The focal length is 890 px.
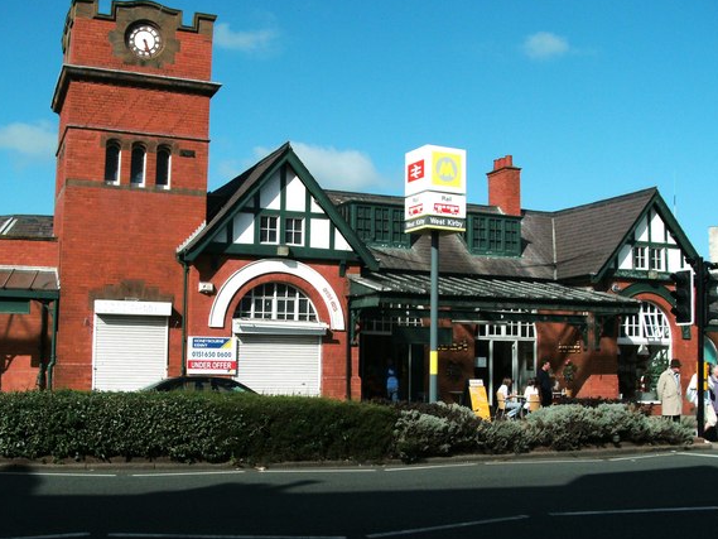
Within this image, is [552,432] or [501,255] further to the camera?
[501,255]

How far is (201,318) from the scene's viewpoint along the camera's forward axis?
2293 centimetres

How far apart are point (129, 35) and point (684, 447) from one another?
16890 millimetres

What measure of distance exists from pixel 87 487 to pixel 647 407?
18509mm

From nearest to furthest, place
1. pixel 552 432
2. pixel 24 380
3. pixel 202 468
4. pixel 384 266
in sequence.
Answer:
pixel 202 468 → pixel 552 432 → pixel 24 380 → pixel 384 266

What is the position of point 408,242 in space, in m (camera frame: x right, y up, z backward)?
(1.60, 0.86, -29.07)

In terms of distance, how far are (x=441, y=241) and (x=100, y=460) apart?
17462 millimetres

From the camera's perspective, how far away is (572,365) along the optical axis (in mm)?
28377

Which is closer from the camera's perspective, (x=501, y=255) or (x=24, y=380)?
(x=24, y=380)

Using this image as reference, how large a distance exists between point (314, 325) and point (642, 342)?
12246 millimetres

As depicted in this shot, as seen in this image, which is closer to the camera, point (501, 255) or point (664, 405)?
point (664, 405)

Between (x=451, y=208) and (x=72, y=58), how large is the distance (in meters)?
10.6

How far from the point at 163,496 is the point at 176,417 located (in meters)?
3.43

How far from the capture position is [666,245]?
1204 inches

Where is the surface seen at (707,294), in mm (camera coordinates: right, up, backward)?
(7813, -567, -20117)

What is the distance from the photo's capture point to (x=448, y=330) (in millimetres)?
25626

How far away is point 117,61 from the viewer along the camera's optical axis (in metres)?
23.2

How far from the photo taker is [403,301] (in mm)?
23117

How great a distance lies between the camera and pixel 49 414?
46.3 ft

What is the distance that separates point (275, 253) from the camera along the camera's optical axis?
23.7 metres

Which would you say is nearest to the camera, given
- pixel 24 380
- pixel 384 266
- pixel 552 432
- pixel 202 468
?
pixel 202 468

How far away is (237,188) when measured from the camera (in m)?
25.7

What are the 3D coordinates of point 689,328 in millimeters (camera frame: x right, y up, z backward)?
(11296, -2028, -30627)
